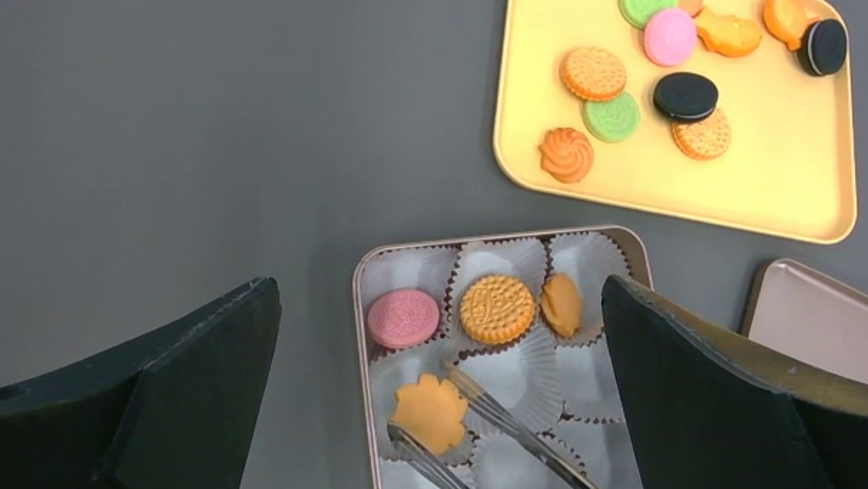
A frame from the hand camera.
[request] Which direction, right or left, do you sweep the green cookie located at (615, 118) to get it closer to the gripper, as the camera sees it?
A) right B) left
[reply] B) left
[request] If this image were split down the middle into two tiles, which tile would lack the pink cookie located at (672, 27), right or left?
A) right B) left
[reply] B) left
